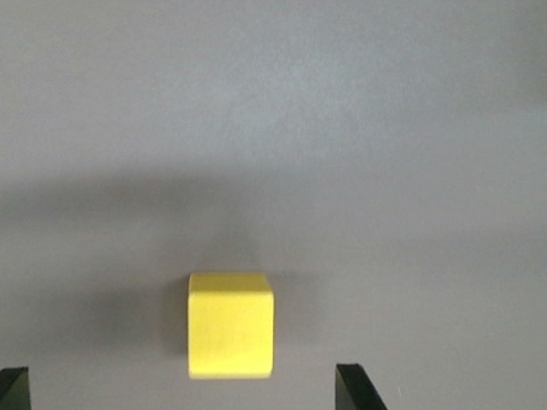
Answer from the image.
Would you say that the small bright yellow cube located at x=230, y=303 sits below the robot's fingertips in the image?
No.
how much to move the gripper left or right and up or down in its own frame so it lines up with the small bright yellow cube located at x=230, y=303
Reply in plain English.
Move the gripper 0.02 meters right and 0.02 meters down.
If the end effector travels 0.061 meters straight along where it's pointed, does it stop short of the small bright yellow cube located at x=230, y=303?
yes
